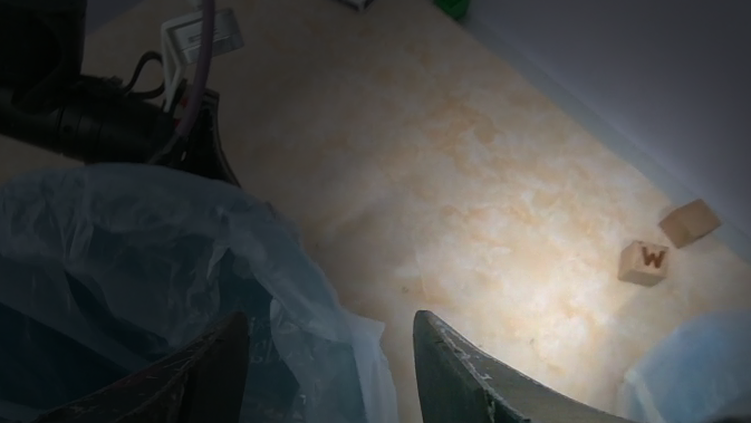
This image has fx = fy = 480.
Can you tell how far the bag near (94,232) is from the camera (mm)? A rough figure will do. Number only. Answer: 222
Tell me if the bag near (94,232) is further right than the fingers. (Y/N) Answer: N
